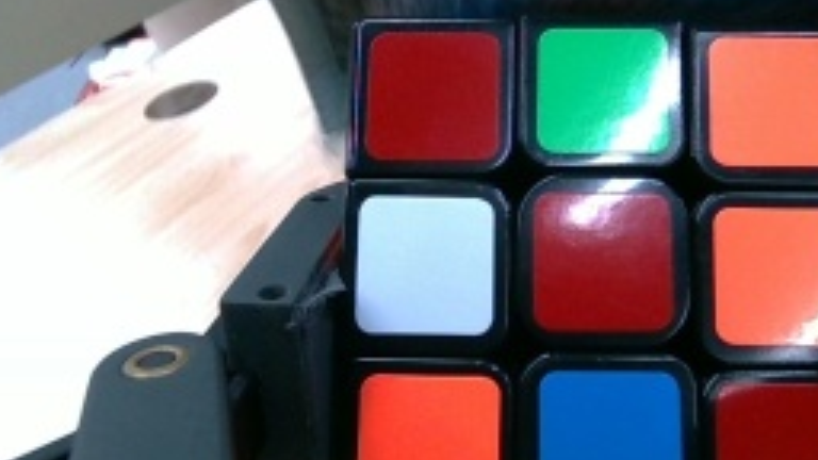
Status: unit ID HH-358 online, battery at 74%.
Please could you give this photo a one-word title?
Puzzle
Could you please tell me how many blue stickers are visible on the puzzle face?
One blue sticker
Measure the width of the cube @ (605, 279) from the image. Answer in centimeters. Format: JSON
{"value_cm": 2.0}
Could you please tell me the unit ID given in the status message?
The unit ID is HH-358.
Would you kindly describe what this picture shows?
A close-up of a colorful puzzle cube with black edges is seen beside dark gripper parts, with a light wooden surface in the background.
